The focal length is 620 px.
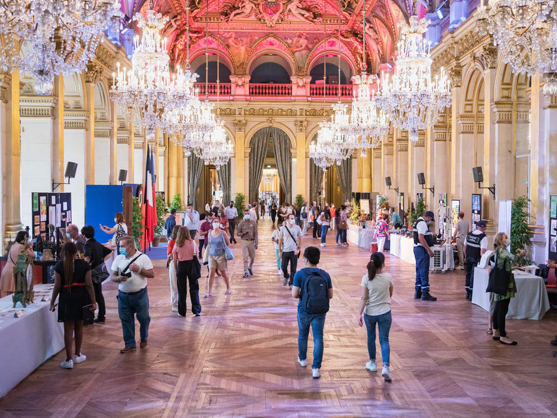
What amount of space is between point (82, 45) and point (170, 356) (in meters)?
8.87

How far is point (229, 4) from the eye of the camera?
25.6 metres

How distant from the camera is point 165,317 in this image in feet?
27.7

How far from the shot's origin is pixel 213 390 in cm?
532

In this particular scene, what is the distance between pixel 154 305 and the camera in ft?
30.7

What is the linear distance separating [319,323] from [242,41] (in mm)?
23794

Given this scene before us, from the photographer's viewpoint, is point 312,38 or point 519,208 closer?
point 519,208

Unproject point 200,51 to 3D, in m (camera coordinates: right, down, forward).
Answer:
(-3.52, -7.16, 28.11)

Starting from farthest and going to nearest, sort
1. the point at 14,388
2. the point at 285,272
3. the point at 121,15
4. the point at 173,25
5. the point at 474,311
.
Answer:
the point at 173,25
the point at 285,272
the point at 474,311
the point at 121,15
the point at 14,388

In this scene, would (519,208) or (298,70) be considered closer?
(519,208)

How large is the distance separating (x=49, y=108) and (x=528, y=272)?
9.91 meters

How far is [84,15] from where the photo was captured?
642 cm

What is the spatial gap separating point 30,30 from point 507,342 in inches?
239

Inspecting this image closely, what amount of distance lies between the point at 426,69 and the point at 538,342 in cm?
670

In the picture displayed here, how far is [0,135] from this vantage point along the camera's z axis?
10448mm

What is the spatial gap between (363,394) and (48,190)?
33.1 feet

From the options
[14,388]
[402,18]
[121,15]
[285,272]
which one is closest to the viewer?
[14,388]

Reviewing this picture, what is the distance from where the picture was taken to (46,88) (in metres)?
6.10

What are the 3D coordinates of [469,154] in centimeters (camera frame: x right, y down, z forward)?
(476, -135, 1511)

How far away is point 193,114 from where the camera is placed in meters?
17.4

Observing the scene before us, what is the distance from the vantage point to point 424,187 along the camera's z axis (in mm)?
17804

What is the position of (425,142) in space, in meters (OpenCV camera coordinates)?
(4.40, -1.98, 18.22)

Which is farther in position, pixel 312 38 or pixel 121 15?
pixel 312 38
